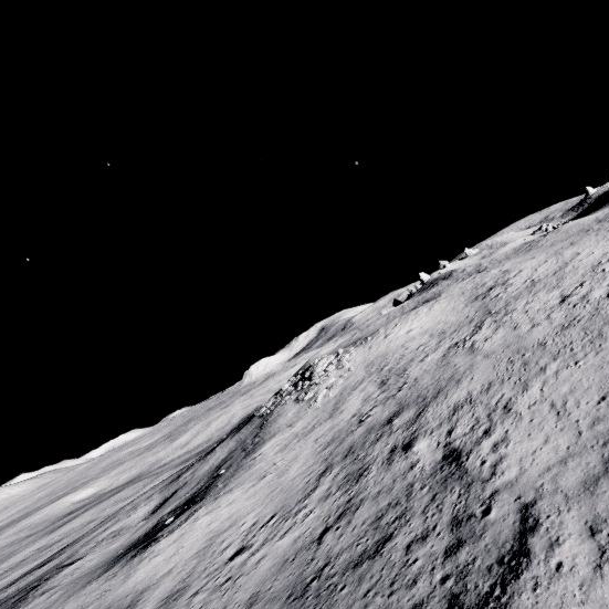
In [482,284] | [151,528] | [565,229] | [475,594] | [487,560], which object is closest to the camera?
[475,594]

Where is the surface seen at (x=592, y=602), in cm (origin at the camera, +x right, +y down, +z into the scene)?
(639, 660, 770)

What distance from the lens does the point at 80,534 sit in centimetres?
8084

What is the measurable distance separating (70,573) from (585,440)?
122 ft

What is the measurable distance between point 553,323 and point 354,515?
16802mm

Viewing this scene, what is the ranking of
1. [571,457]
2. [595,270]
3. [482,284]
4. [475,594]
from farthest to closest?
[482,284]
[595,270]
[571,457]
[475,594]

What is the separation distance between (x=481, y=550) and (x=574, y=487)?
351cm

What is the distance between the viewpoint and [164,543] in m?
24.3

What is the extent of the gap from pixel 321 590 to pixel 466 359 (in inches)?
663

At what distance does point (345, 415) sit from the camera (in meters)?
28.0

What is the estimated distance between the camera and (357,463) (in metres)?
20.0

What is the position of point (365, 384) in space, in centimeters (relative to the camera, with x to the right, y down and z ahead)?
(552, 713, 3145)

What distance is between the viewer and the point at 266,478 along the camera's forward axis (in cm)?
2564

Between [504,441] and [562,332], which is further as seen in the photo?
[562,332]

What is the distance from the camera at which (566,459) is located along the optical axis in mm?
11989

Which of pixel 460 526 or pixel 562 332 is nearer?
pixel 460 526

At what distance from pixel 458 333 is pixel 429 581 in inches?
875

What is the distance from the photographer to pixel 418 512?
45.3ft

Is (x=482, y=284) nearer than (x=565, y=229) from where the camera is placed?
Yes

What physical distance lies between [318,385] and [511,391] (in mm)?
22067

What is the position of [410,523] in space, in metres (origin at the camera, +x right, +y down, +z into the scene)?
(4.08, 8.32, 13.49)

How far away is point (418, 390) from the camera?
954 inches

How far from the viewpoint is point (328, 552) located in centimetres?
1457
